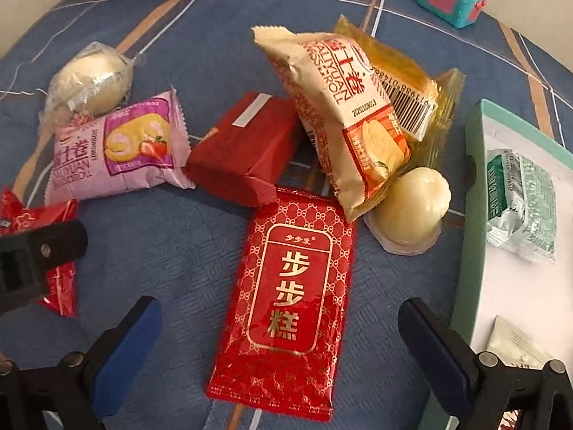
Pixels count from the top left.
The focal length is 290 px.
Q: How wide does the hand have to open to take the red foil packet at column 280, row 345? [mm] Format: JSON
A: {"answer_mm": 52}
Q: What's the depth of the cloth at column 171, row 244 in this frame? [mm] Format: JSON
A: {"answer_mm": 145}
